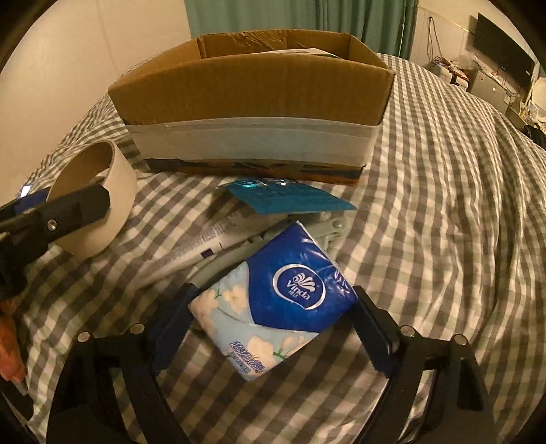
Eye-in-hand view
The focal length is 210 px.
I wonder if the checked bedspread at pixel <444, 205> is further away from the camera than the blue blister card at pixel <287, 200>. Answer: yep
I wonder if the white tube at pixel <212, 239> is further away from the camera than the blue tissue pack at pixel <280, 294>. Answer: yep
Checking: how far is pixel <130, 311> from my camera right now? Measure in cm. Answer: Maybe 11.7 cm.
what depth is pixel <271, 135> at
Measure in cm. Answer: Somewhere near 13.5 cm.
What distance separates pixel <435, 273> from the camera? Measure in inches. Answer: Close to 4.4 in.
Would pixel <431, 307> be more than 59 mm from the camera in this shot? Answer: yep
